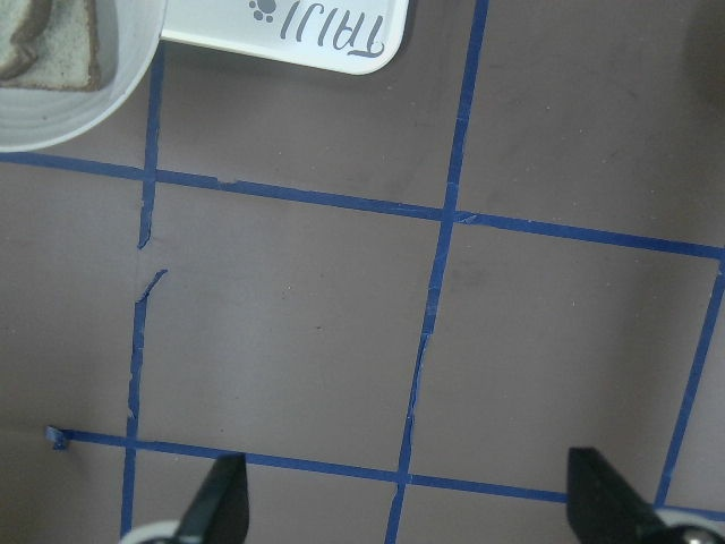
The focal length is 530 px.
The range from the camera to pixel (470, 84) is 0.411m.
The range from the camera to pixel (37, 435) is 0.466m.
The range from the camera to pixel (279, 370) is 0.454m.
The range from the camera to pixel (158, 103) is 0.412m.
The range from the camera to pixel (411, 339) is 0.450m.
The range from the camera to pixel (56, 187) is 0.421m.
